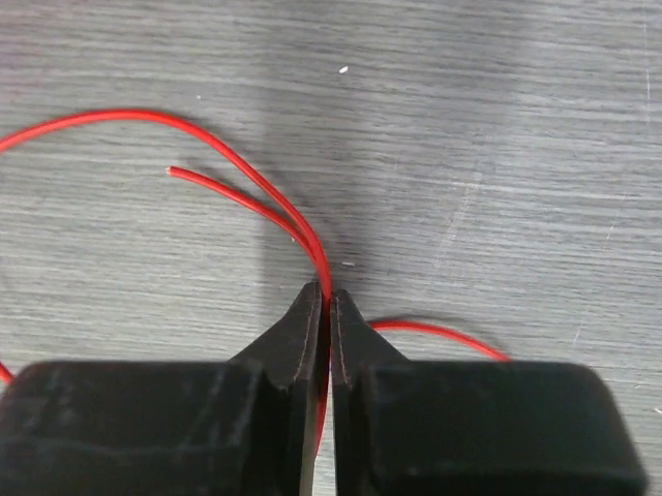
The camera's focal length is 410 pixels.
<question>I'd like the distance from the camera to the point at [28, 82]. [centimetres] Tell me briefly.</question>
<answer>Looking through the camera, the point at [28, 82] is about 13.0 cm away.</answer>
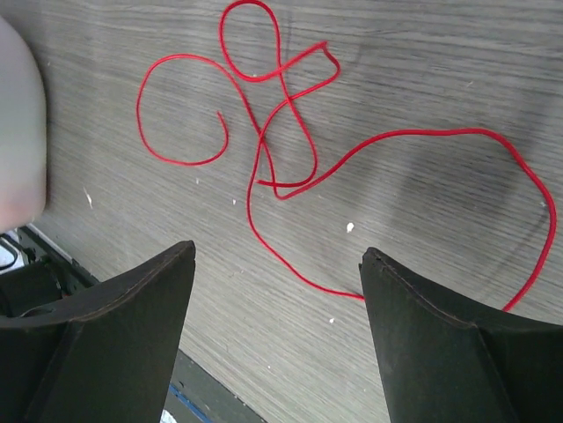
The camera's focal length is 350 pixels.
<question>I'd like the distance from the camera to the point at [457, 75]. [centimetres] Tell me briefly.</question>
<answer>Looking through the camera, the point at [457, 75] is about 13.2 cm away.</answer>
